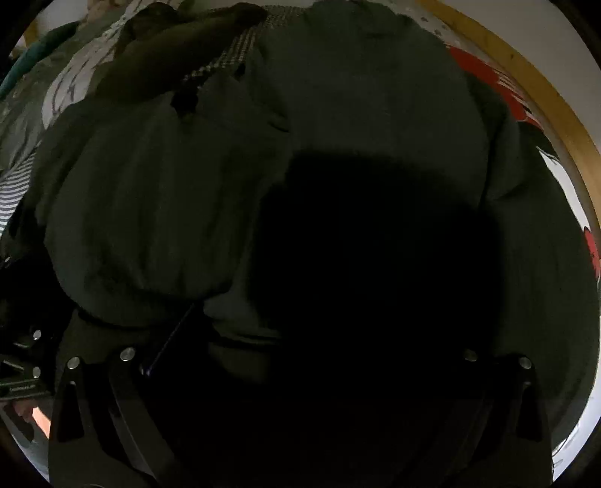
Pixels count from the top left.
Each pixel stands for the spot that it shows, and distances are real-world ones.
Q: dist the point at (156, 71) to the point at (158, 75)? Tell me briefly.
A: Somewhere around 1.3 cm.
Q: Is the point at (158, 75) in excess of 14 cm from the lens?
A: yep
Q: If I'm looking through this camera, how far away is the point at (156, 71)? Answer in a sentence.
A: It's roughly 33.4 cm from the lens.
